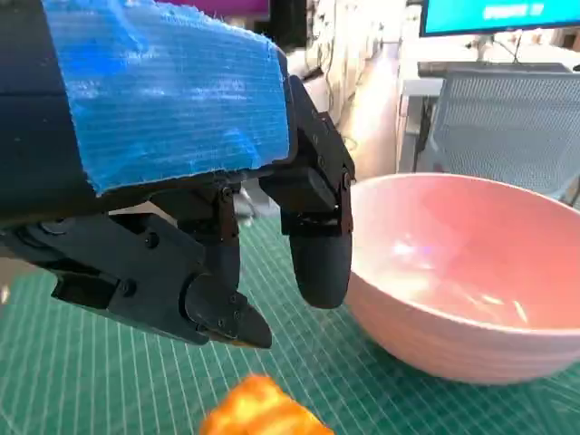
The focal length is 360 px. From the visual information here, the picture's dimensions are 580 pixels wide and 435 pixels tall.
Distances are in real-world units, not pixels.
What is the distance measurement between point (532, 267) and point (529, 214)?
0.143 ft

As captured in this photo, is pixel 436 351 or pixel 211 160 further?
pixel 436 351

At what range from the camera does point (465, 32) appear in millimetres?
1095

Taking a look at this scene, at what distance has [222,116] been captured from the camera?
6.7 cm

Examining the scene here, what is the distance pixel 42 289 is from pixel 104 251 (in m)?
0.35

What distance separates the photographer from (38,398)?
9.70 inches

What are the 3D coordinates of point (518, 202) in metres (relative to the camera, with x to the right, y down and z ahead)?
(0.192, -0.014, 0.295)

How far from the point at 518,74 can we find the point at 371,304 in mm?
951

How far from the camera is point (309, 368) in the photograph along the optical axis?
0.26 m

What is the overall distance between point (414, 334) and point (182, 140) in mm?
178

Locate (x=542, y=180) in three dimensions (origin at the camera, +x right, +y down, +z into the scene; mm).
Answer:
(716, -110, 994)

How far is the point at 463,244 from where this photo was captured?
0.33m

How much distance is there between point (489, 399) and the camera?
0.787ft

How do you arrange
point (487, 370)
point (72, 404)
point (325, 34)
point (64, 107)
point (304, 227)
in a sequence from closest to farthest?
point (64, 107) → point (304, 227) → point (487, 370) → point (72, 404) → point (325, 34)

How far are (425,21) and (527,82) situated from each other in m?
0.37

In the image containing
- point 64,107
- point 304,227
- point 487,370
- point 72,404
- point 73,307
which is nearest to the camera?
point 64,107

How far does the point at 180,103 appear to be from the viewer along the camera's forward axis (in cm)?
6.0

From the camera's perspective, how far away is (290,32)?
1.70 m

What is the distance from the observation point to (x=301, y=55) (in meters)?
1.70

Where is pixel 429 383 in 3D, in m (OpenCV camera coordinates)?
(0.100, 0.117, 0.251)

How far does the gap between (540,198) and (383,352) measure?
175 millimetres

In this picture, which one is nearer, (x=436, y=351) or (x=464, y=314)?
(x=436, y=351)

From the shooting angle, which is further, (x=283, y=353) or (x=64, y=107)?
(x=283, y=353)
